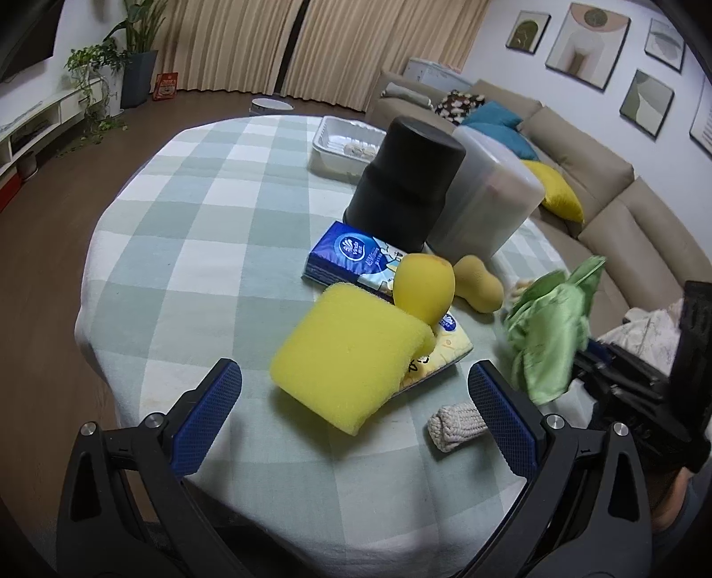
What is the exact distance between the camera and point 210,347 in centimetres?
14.4

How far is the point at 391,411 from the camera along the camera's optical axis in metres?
0.154

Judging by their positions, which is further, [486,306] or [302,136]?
[302,136]

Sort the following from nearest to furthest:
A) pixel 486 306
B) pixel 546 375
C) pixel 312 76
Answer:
pixel 546 375 → pixel 486 306 → pixel 312 76

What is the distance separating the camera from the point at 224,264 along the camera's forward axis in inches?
7.39

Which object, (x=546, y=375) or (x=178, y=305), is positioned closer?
(x=546, y=375)

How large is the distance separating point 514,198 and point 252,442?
0.904 feet

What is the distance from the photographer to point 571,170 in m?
1.024

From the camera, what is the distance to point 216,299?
0.550 ft

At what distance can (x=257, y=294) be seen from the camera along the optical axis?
18.1cm

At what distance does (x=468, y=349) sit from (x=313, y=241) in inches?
6.05

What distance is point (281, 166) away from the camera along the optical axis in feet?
1.022

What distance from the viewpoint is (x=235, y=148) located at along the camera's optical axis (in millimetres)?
316

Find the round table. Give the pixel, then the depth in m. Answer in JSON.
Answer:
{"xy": [187, 248], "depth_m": 0.186}

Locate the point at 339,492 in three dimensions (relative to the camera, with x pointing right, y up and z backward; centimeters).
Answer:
(-0.7, -10.8, -11.2)

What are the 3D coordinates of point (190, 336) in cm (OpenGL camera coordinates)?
(-9.9, -3.2, -14.4)

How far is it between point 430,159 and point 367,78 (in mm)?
2915

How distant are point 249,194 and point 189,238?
0.088 m
